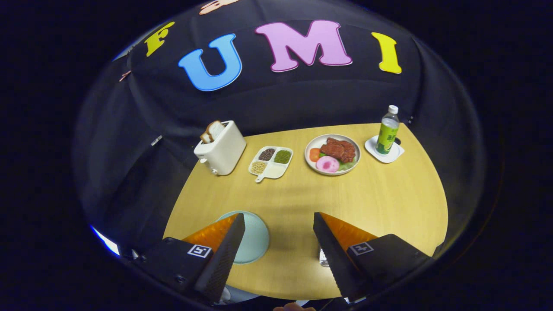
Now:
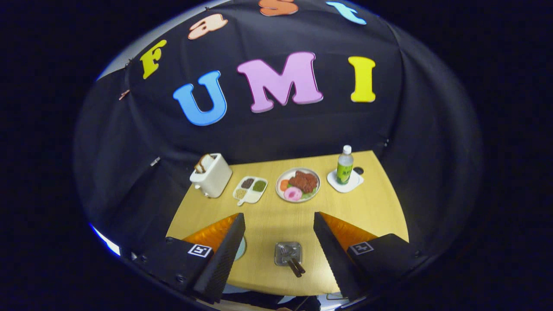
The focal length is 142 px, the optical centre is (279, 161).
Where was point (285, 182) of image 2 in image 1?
[316, 151]
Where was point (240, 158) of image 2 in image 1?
[256, 128]
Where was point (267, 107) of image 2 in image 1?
[290, 67]
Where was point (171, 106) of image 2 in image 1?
[175, 75]
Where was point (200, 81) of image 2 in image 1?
[211, 44]
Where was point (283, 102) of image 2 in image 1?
[309, 62]
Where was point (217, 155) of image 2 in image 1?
[229, 122]
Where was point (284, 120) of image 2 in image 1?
[309, 82]
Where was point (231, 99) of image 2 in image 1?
[247, 60]
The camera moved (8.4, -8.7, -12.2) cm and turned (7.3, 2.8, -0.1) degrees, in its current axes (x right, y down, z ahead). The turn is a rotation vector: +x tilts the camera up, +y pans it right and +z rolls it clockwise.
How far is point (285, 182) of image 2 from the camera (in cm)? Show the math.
Match in image 1: (316, 151)
Lens distortion: small
With the camera's turn undone = (316, 151) rotated by (-7.3, -2.8, 0.1) degrees = (309, 169)
Parallax in x = 309 - 285 = 24 px
Pixels from centre = 309 - 279 = 30 px
Depth = (focal length * move right - pixels from centre * move ahead) / parallax = (142 * 8.4 - 30 * (-12.2)) / 24 = (1192.8 - (-366)) / 24 = 1558.8 / 24 = 65.0 cm
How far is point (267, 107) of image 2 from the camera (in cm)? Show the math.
Match in image 1: (290, 67)
Lens distortion: too large to triangulate
Estimated depth ≈ 66.0 cm
